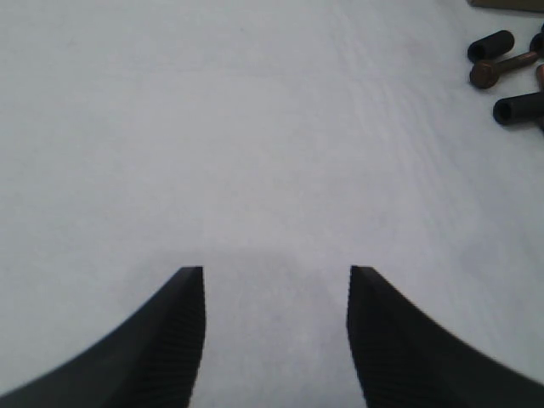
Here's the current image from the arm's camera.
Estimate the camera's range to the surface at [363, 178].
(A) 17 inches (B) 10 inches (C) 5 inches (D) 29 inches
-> (B) 10 inches
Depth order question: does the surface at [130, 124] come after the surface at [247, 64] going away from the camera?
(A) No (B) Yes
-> (A) No
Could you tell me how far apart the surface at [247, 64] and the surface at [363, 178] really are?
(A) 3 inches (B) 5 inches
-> (B) 5 inches
